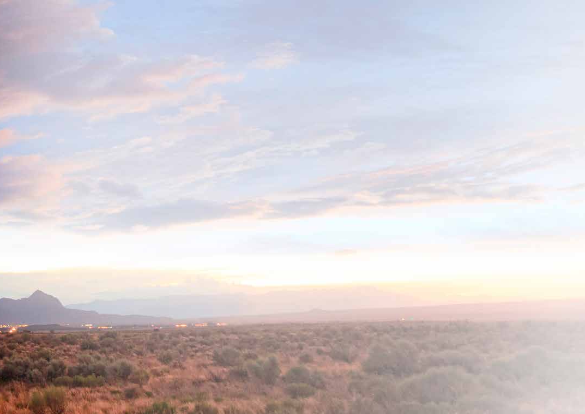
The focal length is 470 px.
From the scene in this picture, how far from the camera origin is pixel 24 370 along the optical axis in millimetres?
19507

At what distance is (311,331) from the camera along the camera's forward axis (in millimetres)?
48657

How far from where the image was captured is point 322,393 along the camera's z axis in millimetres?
15064

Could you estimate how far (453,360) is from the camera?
66.8 feet

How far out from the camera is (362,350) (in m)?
29.7

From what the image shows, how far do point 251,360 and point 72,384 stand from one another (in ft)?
25.8

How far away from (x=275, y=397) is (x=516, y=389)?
7.92m

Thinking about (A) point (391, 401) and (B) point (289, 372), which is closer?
(A) point (391, 401)

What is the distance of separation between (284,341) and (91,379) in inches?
752

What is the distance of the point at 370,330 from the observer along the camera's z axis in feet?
155

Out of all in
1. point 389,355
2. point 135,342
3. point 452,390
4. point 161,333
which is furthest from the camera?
point 161,333

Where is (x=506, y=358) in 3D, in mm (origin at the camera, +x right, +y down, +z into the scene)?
(9468, 6739, 20752)

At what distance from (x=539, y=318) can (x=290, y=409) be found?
71.0 m

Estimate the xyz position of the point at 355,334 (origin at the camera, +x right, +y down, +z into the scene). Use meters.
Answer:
(5.47, 11.18, 40.76)

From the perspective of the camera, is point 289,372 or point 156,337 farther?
point 156,337

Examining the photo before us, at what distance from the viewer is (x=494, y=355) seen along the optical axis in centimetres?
2388

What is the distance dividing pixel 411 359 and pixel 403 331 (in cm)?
2454

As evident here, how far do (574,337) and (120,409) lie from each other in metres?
32.3

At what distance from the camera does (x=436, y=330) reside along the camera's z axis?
146ft

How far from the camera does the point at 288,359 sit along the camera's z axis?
25.2 metres

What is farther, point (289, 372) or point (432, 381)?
point (289, 372)

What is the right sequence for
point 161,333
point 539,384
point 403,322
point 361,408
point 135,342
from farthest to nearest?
point 403,322, point 161,333, point 135,342, point 539,384, point 361,408

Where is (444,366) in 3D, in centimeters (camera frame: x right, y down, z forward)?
(614, 645, 1888)
